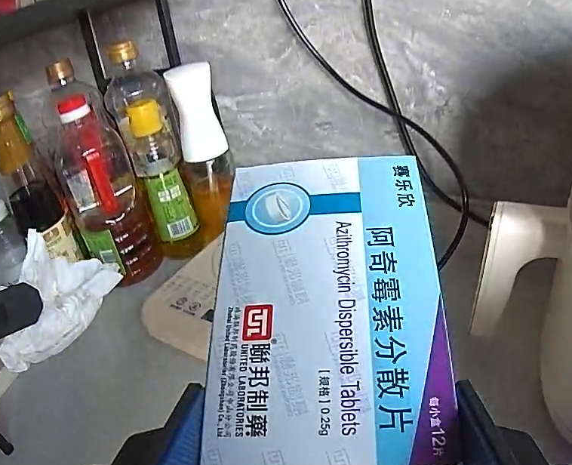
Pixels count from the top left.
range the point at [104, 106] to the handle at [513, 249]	46.2 cm
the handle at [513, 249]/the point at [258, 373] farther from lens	The handle at [513, 249]
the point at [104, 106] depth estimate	51.0 cm
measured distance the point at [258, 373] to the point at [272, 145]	45.2 cm
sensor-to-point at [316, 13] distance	41.8 cm
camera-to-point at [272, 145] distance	53.4 cm
